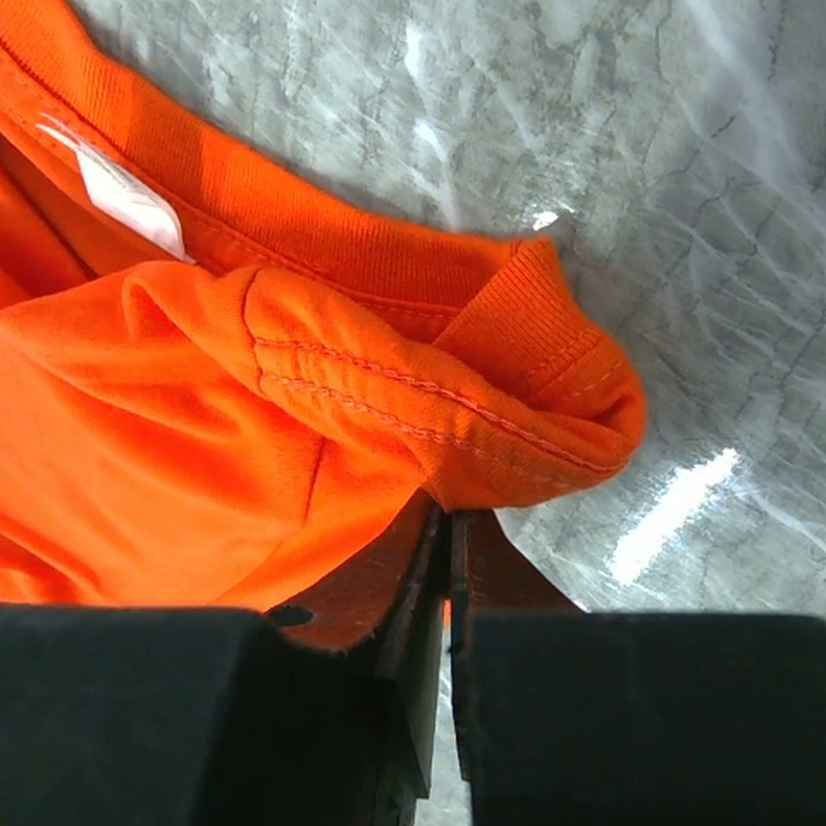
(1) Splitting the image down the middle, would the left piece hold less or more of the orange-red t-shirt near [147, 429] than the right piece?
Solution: more
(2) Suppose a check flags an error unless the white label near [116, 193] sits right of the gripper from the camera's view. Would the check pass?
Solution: no
